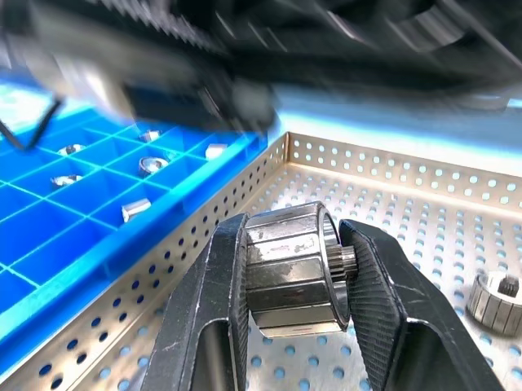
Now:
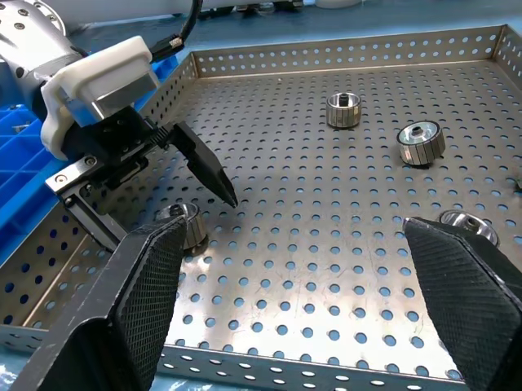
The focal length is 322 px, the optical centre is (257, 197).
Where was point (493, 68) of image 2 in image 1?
out of view
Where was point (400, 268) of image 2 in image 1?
out of view
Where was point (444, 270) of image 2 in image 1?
on the gripper
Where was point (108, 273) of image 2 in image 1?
on the gripper
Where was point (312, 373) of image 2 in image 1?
out of view
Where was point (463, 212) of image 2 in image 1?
out of view
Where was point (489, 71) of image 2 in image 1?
out of view
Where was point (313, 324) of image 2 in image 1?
out of view
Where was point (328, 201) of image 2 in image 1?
out of view
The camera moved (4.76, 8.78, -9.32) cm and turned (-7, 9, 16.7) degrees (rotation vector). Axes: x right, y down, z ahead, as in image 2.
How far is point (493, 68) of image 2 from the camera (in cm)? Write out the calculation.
Match in image 1: out of view, so can't triangulate
Depth ≈ 36.9 cm
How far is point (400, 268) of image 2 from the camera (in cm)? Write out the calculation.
Match in image 1: out of view, so can't triangulate
Depth ≈ 20.2 cm
